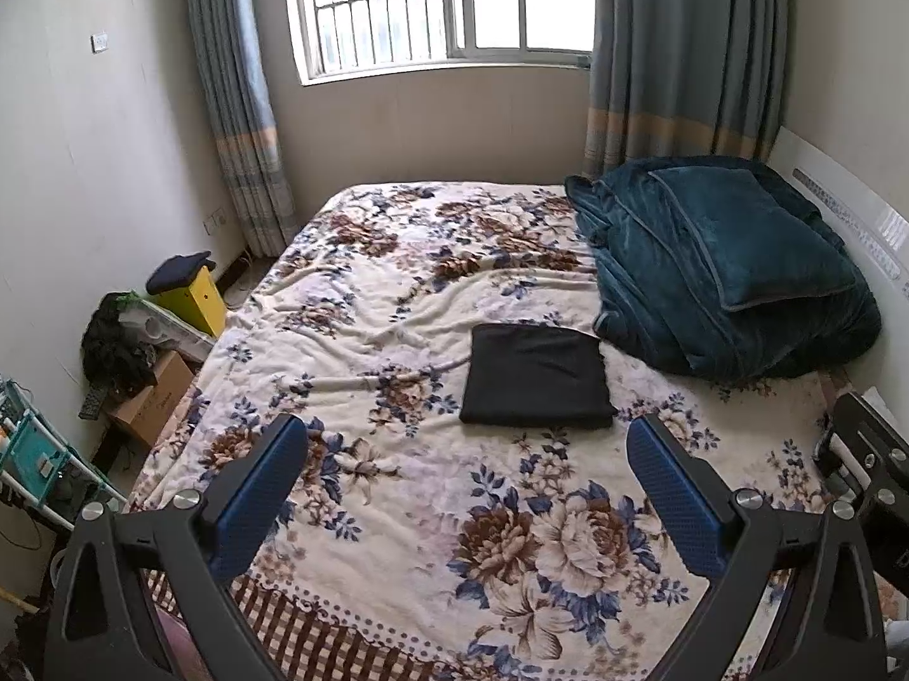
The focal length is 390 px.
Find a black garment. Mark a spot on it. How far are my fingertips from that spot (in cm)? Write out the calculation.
Where the fingertips would meet: pixel (463, 402), depth ≈ 13.1 cm
Black garment: pixel (536, 377), depth ≈ 77.3 cm
Forward = object depth - fingertip depth = 77.3 - 13.1 = 64.2 cm
Right of the fingertips ≈ 14.7 cm
Down from the fingertips ≈ 12.2 cm
Distance = √(forward² + right² + down²) = √(64.2² + 14.7² + 12.2²) = 67.0 cm
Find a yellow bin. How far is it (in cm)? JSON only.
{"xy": [191, 296], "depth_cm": 129.0}
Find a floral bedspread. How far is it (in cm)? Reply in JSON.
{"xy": [399, 479], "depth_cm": 61.7}
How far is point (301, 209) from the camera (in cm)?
193.1
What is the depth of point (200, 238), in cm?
160.7
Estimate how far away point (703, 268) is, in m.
0.756
